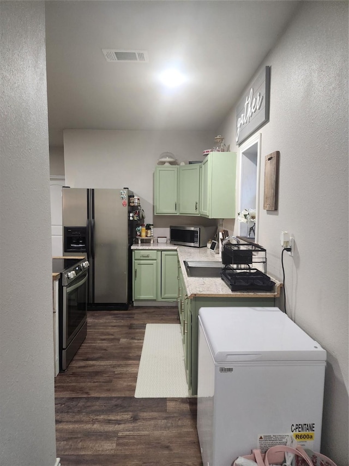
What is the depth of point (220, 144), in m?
3.729
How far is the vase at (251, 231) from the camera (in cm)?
301.2
